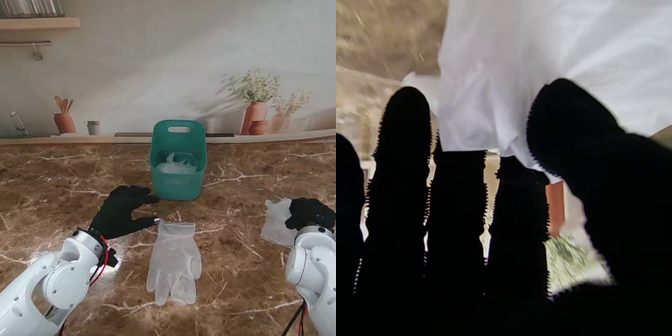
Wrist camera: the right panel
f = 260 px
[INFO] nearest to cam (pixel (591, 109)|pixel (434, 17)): Pixel (591, 109).
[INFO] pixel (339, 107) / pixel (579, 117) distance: 0.233 m.
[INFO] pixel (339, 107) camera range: 0.220 m.
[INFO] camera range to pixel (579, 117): 0.076 m.
